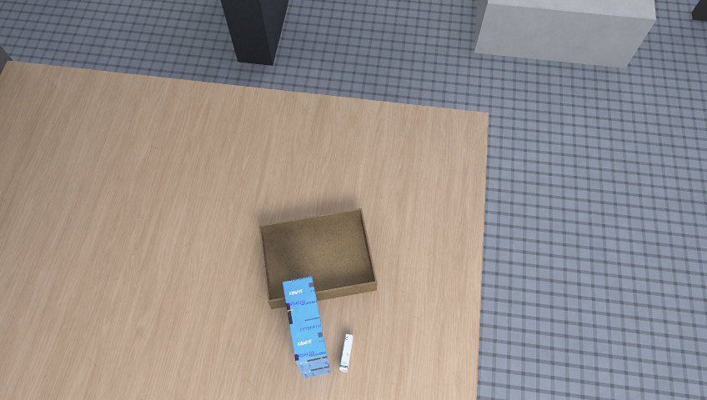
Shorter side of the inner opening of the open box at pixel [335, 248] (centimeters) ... 14.4 cm
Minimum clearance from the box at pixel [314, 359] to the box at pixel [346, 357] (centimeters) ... 1.7 cm
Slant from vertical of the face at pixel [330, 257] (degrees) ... 90°
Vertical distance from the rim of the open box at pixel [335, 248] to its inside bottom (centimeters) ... 4.4 cm
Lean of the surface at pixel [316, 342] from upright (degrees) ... 90°
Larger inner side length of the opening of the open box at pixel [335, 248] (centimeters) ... 19.1 cm
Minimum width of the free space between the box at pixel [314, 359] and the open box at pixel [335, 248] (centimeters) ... 0.5 cm
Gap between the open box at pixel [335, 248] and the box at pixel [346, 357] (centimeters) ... 7.5 cm
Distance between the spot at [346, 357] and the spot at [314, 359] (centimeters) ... 12.2 cm
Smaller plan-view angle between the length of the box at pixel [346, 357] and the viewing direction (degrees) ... 11°
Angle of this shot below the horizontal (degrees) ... 64°
